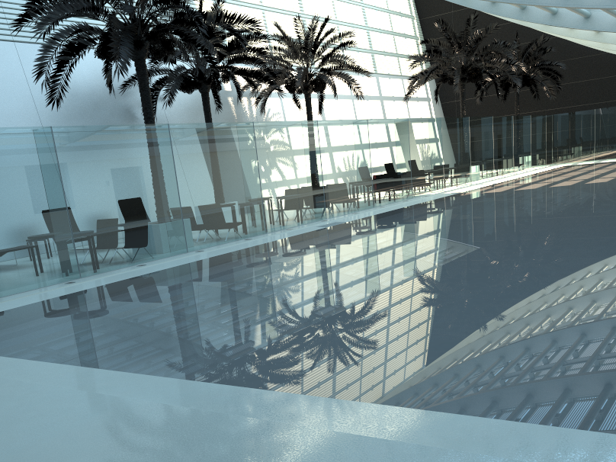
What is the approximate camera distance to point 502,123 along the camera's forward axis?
31616 millimetres

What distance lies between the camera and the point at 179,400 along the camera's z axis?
15.5ft

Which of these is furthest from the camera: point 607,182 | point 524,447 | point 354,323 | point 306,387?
point 607,182

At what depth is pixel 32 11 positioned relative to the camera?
47.1ft

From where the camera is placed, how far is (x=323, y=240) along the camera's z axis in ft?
47.0

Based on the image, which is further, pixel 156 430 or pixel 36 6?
pixel 36 6

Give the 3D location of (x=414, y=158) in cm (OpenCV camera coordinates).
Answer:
(365, -241, 2392)

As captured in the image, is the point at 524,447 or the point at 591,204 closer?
the point at 524,447

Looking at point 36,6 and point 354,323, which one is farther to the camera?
point 36,6

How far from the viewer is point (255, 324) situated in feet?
23.2

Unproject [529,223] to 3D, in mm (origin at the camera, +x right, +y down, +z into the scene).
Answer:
(4300, -112, 13331)

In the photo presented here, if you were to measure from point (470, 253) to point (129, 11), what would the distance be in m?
7.45

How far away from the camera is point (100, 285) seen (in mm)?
11204

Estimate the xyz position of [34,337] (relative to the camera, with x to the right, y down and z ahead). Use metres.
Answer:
(-3.19, 1.22, 7.56)

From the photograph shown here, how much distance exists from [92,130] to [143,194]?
5.14ft

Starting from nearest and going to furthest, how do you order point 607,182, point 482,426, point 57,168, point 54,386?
point 482,426 < point 54,386 < point 57,168 < point 607,182

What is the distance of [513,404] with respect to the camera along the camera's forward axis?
13.4ft

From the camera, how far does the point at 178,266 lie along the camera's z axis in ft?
41.5

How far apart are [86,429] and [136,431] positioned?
15.7 inches

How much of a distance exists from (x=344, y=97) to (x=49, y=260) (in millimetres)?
24106

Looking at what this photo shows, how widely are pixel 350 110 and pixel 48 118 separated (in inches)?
684

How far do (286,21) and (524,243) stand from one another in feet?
74.7

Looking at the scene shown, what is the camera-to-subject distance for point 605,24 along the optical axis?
68.1ft
